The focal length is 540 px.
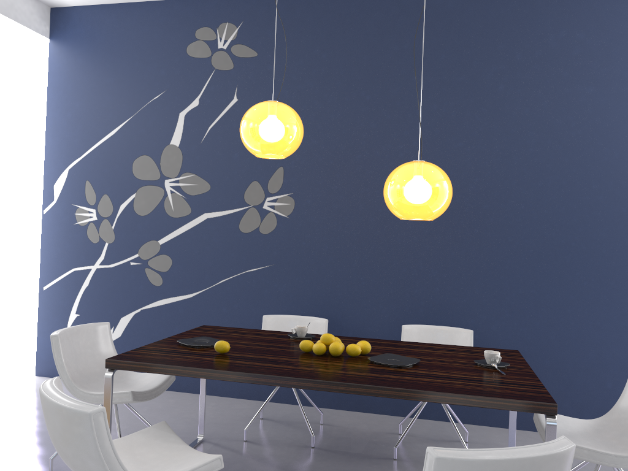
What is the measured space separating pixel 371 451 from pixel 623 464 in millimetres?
1615

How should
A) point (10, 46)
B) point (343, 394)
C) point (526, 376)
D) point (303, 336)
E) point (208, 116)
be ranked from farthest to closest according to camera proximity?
point (10, 46), point (208, 116), point (343, 394), point (303, 336), point (526, 376)

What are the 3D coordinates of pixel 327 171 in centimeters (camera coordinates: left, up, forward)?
(-12, 53, 454)

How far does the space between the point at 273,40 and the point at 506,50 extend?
1903mm

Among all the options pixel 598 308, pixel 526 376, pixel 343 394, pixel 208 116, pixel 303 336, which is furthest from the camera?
pixel 208 116

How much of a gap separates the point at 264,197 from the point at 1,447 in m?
2.59

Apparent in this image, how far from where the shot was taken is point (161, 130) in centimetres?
489

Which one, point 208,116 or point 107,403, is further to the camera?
point 208,116

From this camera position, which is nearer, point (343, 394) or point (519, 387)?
point (519, 387)

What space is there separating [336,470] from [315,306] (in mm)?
1501

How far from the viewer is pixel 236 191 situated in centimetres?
472

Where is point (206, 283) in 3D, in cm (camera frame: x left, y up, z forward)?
(94, -42, 477)

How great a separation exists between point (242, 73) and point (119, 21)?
133cm

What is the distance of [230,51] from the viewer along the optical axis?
475 cm

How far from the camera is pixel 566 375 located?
4099 millimetres

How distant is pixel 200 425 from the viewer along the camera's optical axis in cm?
372

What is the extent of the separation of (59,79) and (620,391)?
5471 mm

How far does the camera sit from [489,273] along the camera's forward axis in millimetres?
4237

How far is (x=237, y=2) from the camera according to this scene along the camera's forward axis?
4743 mm

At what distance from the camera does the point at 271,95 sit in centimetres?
466

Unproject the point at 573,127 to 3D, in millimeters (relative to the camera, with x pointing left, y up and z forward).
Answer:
(-1963, 818, 4111)

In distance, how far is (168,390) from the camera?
4837 millimetres

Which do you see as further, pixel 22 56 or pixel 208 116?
pixel 22 56
